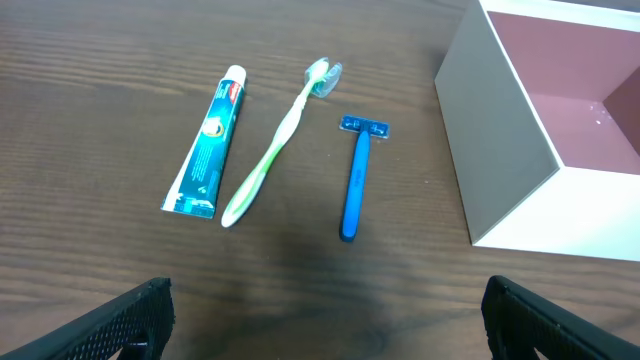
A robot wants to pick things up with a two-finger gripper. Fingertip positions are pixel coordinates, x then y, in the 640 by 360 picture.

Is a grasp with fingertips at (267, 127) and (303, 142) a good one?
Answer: Yes

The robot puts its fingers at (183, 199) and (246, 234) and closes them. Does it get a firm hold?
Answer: No

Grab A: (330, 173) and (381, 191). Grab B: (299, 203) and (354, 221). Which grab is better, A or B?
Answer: A

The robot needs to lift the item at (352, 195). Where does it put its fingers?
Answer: [[336, 167], [379, 181]]

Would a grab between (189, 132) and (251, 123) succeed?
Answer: Yes

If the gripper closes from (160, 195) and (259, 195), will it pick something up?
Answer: No

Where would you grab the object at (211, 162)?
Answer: [[191, 132], [246, 137]]

